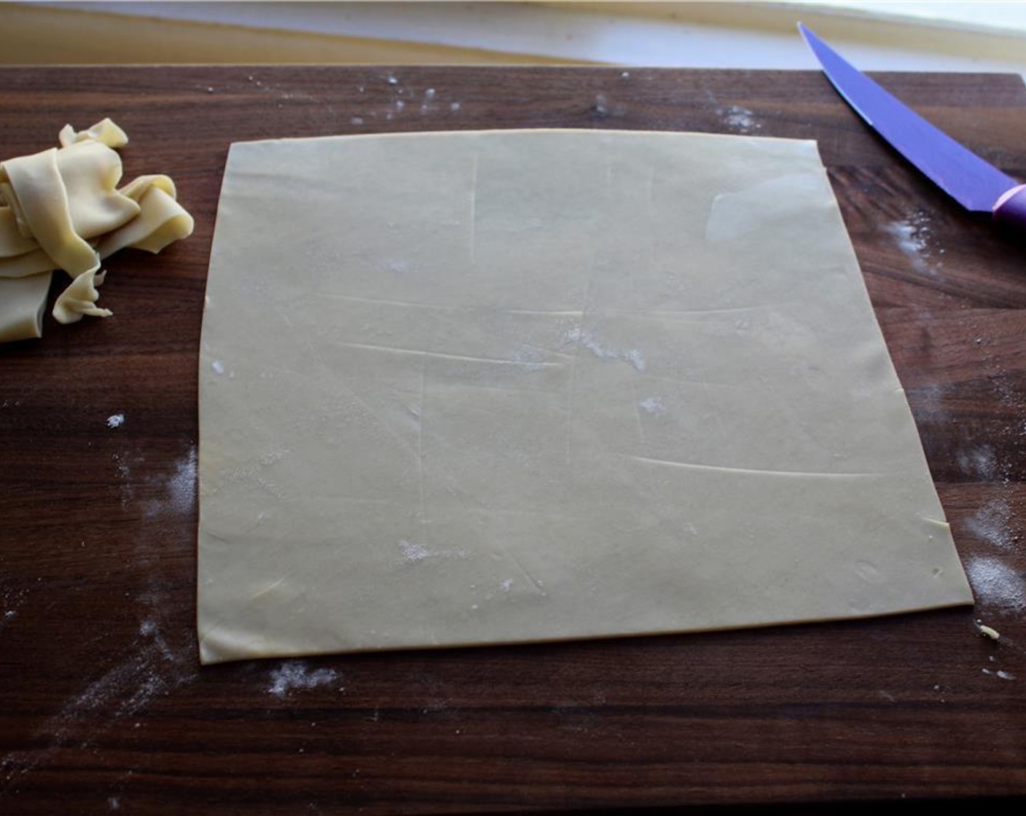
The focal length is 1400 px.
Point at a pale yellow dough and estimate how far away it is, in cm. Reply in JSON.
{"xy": [549, 395], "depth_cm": 65.1}
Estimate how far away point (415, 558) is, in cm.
60.7
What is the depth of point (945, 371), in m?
0.679
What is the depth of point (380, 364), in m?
0.658
